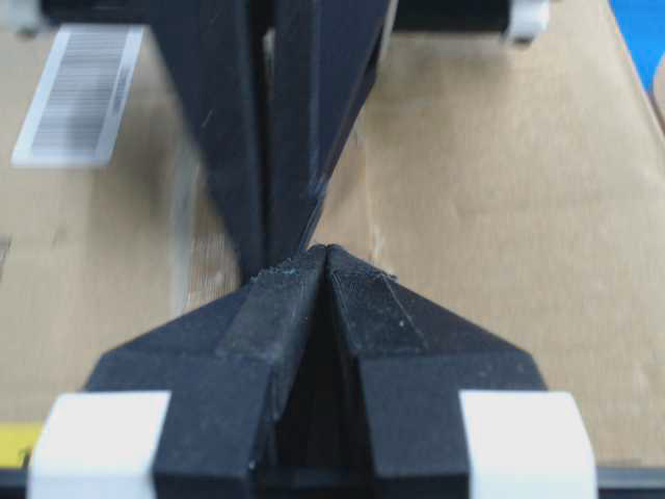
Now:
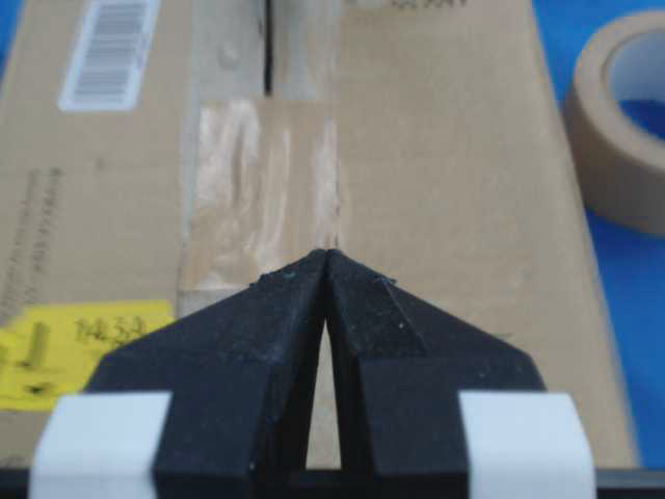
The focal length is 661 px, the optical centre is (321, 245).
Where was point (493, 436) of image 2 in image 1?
on the gripper
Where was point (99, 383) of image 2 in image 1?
on the gripper
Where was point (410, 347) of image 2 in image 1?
on the gripper
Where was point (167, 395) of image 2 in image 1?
on the gripper
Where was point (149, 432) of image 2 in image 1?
on the gripper
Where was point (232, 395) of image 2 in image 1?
on the gripper
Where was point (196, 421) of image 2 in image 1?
on the gripper
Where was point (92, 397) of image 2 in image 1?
on the gripper
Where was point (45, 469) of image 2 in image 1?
on the gripper
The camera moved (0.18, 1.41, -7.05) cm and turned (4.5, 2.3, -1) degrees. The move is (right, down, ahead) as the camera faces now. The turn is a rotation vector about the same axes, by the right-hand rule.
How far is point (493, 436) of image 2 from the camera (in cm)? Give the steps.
Match in image 1: it moves with the camera, so can't triangulate
Depth ≈ 6.2 cm
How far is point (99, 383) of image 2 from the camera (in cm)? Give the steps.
Match in image 1: it moves with the camera, so can't triangulate
Depth ≈ 6.8 cm
